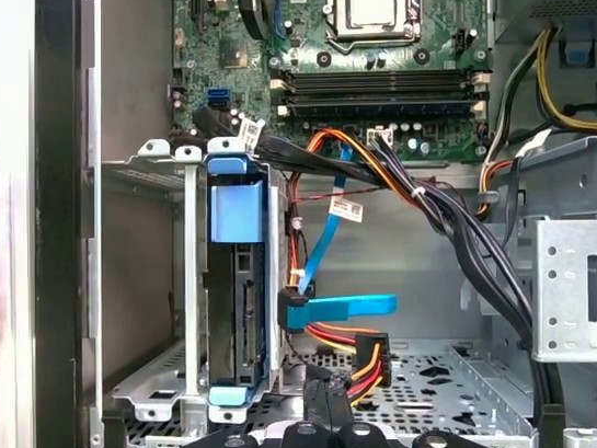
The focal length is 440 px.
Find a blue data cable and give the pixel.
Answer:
(337, 310)

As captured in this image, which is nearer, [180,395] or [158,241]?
[180,395]

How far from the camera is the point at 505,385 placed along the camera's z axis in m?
0.27

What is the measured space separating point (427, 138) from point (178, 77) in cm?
19.7

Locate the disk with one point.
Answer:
[236,301]

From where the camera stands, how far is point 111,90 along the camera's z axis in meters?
0.25

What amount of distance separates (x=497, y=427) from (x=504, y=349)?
0.11 metres

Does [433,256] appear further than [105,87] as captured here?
Yes

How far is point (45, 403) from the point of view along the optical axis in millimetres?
185

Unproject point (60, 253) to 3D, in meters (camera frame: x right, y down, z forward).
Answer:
(-0.103, 0.013, 0.186)

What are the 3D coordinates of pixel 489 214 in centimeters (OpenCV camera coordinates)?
(13.5, -0.7, 30.7)

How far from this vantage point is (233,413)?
0.640 feet

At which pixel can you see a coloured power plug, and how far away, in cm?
(366, 357), 19.9 cm

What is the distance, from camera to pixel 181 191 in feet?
1.13

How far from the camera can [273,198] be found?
20.8 centimetres

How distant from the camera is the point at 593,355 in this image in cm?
18.1

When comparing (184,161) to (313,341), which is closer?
(184,161)

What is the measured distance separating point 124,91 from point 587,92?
0.34m

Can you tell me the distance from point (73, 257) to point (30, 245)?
0.741 ft

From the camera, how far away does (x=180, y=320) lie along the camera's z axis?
1.147ft
